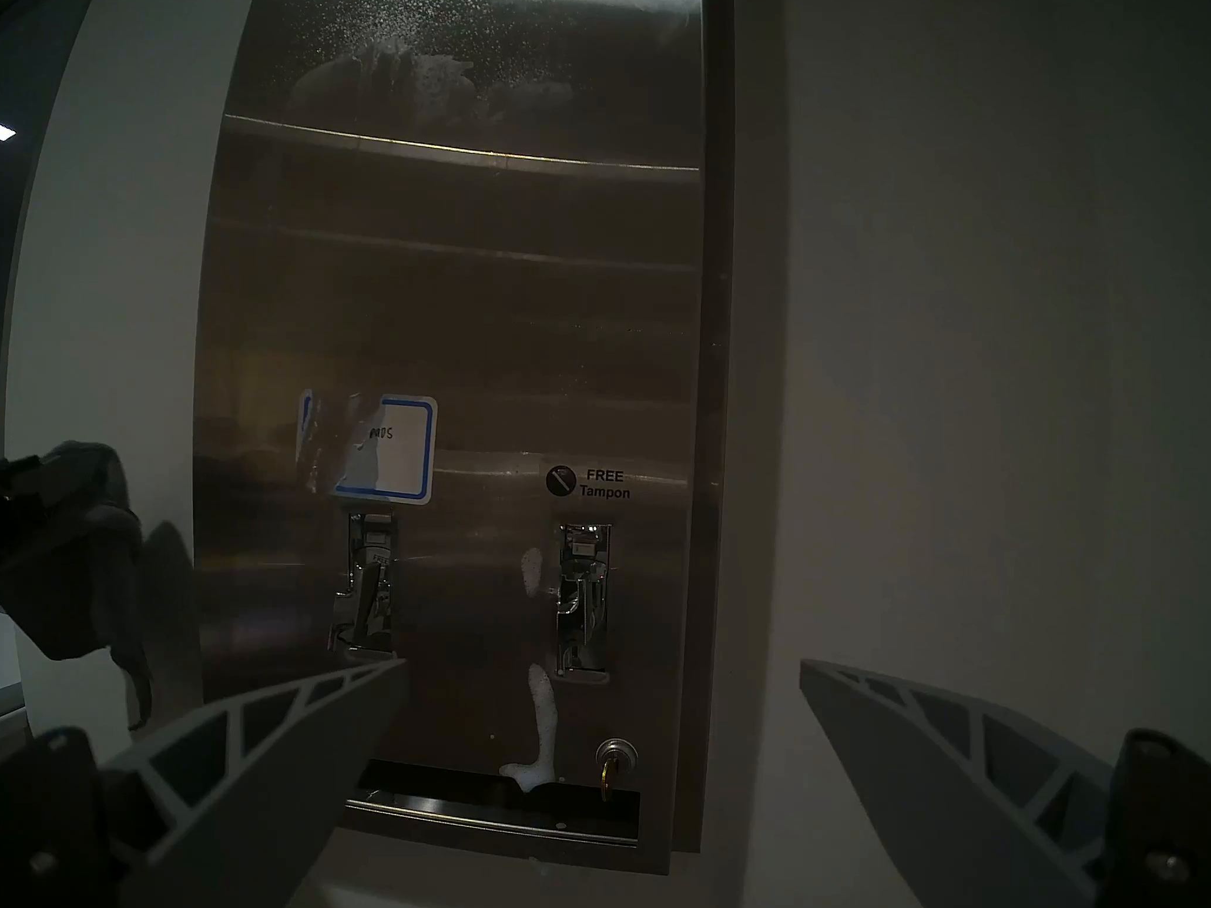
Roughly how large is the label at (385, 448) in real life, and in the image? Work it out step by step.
Physical span ≈ 5.8 cm
Edges: (381, 499), (390, 395)
Apparent span = √((390 − 381)² + (499 − 395)²) = 104 px
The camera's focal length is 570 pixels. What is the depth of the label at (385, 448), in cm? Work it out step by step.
Depth = focal length × physical span ÷ apparent span = 570 × 5.8 ÷ 104 = 31.8 cm
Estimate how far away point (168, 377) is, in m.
0.38
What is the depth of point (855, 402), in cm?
33.8
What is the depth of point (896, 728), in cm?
8.0
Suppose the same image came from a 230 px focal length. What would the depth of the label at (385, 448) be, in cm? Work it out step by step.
Depth = focal length × physical span ÷ apparent span = 230 × 5.8 ÷ 104 = 12.8 cm
